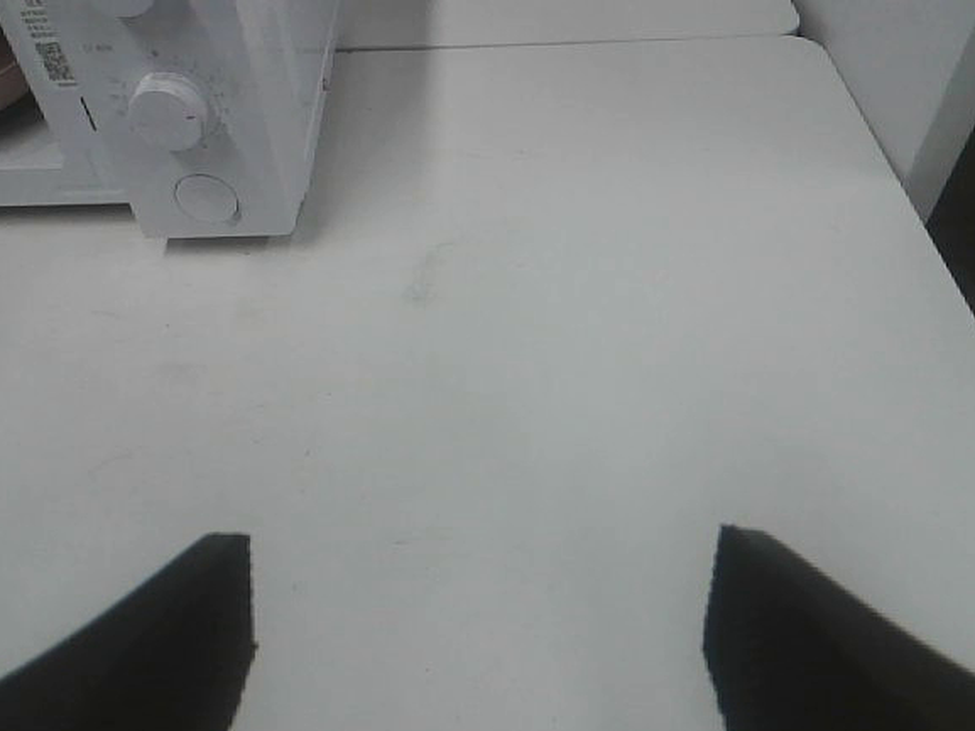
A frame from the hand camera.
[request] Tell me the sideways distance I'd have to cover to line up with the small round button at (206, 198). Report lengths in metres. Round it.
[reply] Estimate: 0.15 m to the left.
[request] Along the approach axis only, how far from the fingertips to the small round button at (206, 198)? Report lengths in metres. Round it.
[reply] It's 0.40 m.
